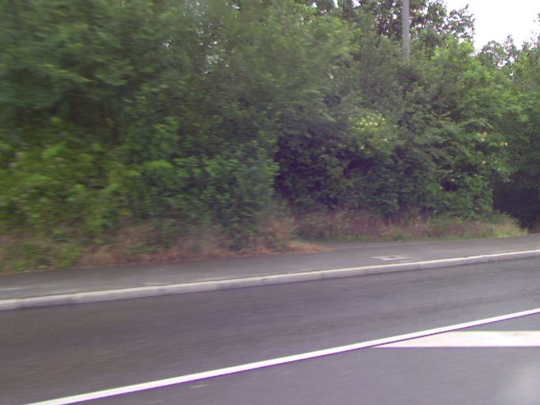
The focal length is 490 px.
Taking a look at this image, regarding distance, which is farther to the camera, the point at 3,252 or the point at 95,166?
the point at 95,166

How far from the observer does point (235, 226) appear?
1080 cm

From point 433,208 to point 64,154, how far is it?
1098cm

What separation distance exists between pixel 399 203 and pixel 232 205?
6.52 meters

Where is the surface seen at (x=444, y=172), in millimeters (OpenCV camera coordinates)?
(5768, -953, 15581)

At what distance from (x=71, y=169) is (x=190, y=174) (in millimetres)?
2150

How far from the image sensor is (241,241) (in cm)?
1075

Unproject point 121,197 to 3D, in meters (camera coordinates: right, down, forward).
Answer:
(-2.81, -0.11, 10.02)

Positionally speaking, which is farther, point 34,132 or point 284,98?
point 284,98

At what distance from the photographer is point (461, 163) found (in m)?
15.6

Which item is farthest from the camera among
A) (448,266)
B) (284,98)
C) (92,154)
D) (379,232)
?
(379,232)

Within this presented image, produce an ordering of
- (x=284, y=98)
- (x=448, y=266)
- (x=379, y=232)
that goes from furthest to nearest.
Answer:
(x=379, y=232) > (x=284, y=98) > (x=448, y=266)

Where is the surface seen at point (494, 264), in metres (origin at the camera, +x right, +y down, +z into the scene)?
(4.45, 1.19, 9.25)

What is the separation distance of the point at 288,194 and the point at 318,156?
4.80 feet

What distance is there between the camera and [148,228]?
1001cm

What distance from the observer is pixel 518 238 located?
12.2 metres

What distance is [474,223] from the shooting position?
1440cm

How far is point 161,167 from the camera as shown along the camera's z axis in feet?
33.4

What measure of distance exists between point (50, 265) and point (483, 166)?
12584mm

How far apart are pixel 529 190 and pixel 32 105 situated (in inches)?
760

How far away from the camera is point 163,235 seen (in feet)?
33.2

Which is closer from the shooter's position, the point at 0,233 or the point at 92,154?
the point at 0,233

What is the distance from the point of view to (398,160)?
579 inches
